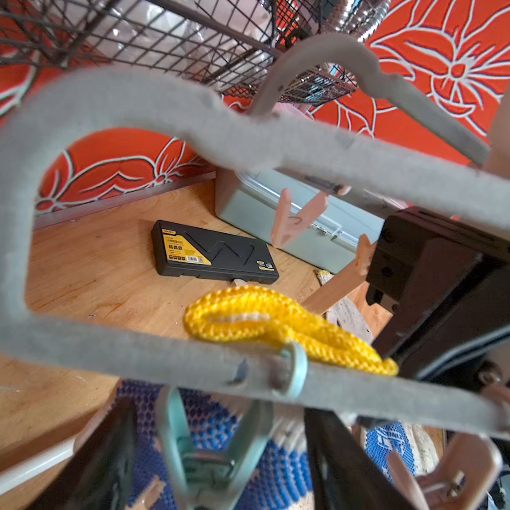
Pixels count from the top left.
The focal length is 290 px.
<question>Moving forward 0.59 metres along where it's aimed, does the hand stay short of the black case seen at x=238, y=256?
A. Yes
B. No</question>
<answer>B</answer>
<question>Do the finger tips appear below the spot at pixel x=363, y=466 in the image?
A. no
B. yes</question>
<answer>A</answer>
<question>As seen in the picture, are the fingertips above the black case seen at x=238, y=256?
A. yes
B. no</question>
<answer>B</answer>
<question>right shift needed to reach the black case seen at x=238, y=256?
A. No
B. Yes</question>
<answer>B</answer>
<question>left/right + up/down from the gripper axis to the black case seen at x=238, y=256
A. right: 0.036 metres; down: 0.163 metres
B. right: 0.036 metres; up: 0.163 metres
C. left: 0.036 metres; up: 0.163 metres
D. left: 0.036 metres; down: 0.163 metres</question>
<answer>A</answer>
